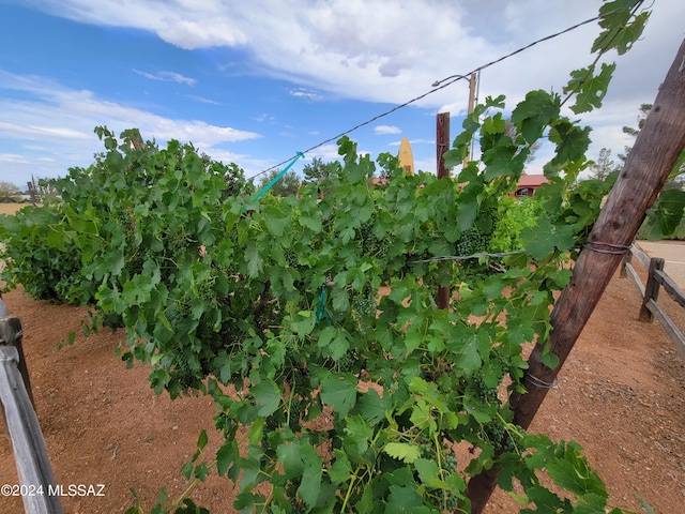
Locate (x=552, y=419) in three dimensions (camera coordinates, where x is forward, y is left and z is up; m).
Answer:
(3.09, -1.97, -1.52)

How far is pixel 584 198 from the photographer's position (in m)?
1.02

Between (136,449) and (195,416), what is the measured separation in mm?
486

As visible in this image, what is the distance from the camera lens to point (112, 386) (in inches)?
137

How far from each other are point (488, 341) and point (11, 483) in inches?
132

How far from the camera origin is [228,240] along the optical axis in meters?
1.44

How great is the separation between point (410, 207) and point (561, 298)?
60 cm

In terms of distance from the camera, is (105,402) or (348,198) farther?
(105,402)

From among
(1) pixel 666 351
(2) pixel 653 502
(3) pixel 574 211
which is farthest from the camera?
(1) pixel 666 351

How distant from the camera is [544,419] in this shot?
3088 millimetres

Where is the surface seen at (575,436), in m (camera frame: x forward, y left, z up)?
(2.90, -2.05, -1.58)

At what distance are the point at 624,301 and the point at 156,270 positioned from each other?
795 cm

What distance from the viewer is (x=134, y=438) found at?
277 cm

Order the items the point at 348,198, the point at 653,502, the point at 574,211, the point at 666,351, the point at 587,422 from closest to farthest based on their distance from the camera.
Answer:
the point at 574,211
the point at 348,198
the point at 653,502
the point at 587,422
the point at 666,351

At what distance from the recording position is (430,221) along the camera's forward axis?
1306 millimetres

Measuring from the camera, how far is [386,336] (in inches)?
55.1

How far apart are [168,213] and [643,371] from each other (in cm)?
525

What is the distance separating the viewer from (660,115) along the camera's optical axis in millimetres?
816

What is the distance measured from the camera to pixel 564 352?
1.11 meters

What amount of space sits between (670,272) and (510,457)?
11211mm

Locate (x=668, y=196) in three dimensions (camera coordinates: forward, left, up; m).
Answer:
(0.87, -0.86, 0.16)

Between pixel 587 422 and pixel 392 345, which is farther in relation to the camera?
pixel 587 422

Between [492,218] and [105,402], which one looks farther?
[105,402]
